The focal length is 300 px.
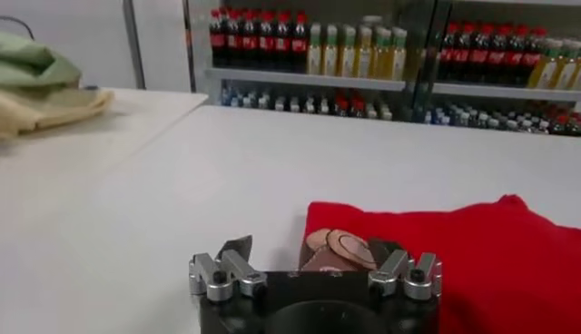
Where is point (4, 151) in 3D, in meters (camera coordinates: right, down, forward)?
(-0.386, -0.028, 0.400)

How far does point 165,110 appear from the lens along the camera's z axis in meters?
0.580

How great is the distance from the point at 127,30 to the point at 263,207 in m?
2.083

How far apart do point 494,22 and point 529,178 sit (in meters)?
1.432

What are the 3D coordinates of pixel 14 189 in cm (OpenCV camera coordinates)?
(-30.4, 1.9, 32.6)

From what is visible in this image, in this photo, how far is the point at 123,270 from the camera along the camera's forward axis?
237 millimetres

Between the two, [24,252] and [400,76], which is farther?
[400,76]

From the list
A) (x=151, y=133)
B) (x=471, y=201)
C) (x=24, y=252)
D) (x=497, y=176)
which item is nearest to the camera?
(x=24, y=252)

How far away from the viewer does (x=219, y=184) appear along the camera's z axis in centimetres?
35.5

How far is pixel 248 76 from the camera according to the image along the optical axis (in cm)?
132.9

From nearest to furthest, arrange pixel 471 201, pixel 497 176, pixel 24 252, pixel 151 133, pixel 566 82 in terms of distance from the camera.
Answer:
pixel 24 252 → pixel 471 201 → pixel 497 176 → pixel 151 133 → pixel 566 82

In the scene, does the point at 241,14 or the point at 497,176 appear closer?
the point at 497,176

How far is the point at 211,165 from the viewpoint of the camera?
394 mm

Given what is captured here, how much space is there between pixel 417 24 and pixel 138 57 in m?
1.698

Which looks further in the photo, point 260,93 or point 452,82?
point 260,93

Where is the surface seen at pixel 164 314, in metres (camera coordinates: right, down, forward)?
(-0.087, 0.099, 0.206)

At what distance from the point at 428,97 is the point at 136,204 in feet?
3.969

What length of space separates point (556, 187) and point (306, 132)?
1.154 ft

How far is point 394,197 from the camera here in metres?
0.350

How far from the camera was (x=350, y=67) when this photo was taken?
1311 millimetres

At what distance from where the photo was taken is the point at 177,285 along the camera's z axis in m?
0.227

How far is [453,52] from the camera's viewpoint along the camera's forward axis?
1.250 meters

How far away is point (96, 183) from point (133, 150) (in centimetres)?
9.0
